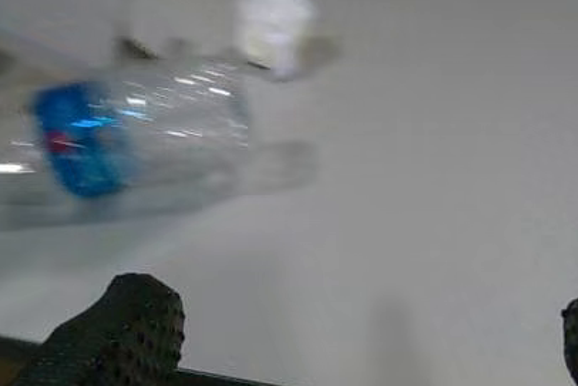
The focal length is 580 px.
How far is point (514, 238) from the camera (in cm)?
24.7
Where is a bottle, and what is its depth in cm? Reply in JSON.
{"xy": [144, 138], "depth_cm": 26.3}
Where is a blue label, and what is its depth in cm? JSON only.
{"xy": [84, 136], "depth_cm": 24.6}
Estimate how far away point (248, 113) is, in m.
0.321
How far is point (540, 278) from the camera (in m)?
0.229
